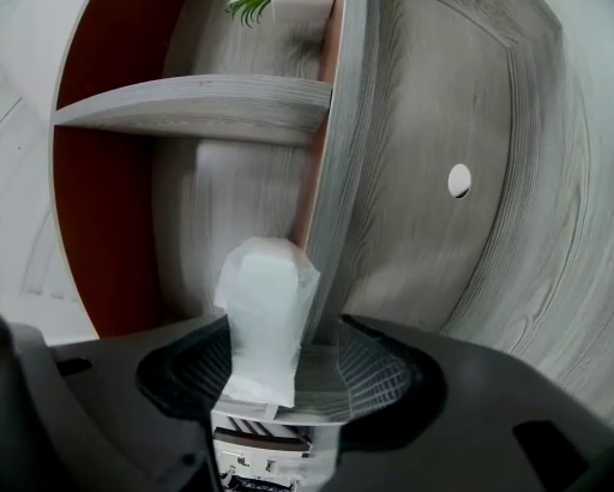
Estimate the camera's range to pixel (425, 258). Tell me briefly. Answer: Pixel (425, 258) sits about 10.3 in away.
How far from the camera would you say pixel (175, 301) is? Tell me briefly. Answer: 10.1 in or so.
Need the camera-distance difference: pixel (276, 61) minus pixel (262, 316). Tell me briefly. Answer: Roughly 2.5 in.
